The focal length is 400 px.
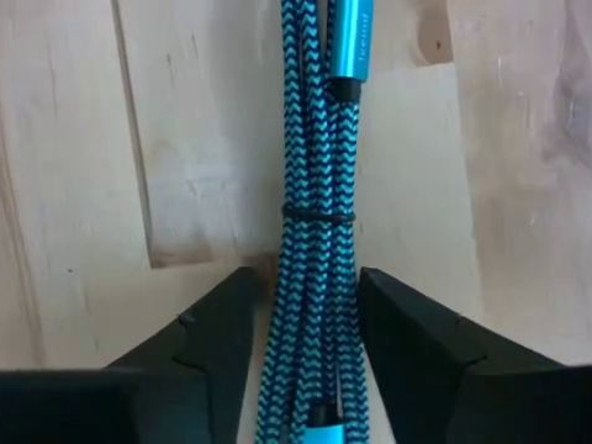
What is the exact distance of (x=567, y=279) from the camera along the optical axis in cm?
11.2

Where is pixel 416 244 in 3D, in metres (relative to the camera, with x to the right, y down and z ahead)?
(0.032, 0.006, 0.110)

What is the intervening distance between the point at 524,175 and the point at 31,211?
0.132 meters

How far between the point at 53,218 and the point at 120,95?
0.123 feet

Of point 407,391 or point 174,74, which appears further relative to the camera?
point 174,74

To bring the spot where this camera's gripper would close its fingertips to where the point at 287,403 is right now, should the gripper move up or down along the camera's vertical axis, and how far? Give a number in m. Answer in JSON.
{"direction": "down", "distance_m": 0.028}

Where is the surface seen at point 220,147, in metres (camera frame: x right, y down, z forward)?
(-0.020, -0.020, 0.105)

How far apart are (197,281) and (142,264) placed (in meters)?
0.016

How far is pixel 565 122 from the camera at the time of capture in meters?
0.110

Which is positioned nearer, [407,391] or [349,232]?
[407,391]

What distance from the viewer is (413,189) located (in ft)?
0.357

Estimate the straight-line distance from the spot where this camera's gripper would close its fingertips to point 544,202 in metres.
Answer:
0.066

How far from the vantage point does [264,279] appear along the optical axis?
0.108 metres

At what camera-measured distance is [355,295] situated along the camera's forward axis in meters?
0.106

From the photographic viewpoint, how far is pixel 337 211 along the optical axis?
0.100 metres

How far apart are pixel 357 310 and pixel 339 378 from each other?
1.8cm

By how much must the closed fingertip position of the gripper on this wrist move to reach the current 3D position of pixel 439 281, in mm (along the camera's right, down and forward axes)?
(34, -2, 1)

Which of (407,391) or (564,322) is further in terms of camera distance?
(564,322)

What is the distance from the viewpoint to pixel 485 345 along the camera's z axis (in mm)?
66

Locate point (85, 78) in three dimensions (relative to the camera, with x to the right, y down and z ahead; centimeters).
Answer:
(-5.5, -3.8, 10.2)

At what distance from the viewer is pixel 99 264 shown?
4.14 inches

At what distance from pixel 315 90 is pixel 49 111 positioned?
70 millimetres

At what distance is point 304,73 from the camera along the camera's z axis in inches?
3.95

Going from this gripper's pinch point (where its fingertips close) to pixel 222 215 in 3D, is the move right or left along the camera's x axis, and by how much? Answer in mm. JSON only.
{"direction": "left", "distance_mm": 24}

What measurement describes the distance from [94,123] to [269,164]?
4.8 centimetres
